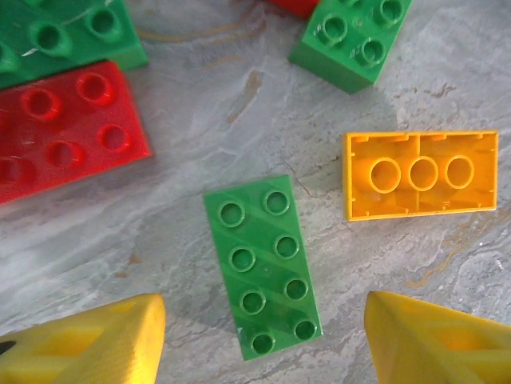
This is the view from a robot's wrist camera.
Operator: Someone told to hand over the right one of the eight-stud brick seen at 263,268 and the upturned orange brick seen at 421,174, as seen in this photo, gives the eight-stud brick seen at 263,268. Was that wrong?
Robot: yes
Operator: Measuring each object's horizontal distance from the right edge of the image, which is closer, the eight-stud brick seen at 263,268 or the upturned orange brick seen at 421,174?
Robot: the upturned orange brick
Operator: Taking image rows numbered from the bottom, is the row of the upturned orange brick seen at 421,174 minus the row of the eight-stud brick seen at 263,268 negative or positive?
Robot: positive
